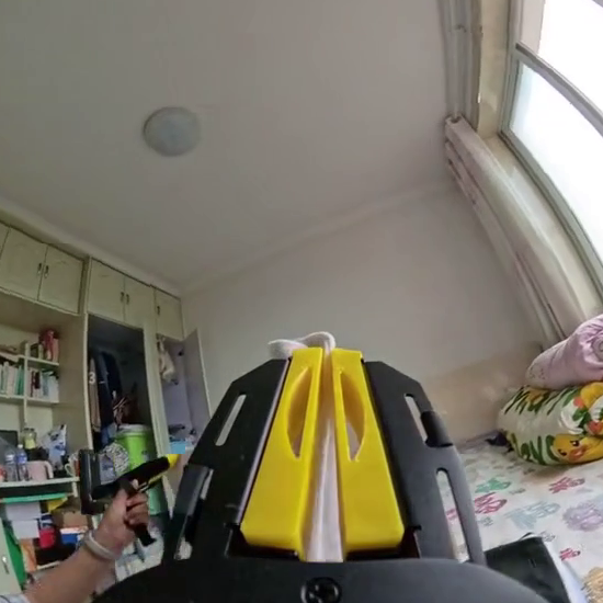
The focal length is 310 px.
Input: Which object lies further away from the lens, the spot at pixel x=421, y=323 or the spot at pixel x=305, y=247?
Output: spot at pixel x=305, y=247
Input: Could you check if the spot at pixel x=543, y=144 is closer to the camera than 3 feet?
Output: no
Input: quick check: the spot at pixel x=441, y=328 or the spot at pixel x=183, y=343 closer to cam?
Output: spot at pixel x=441, y=328
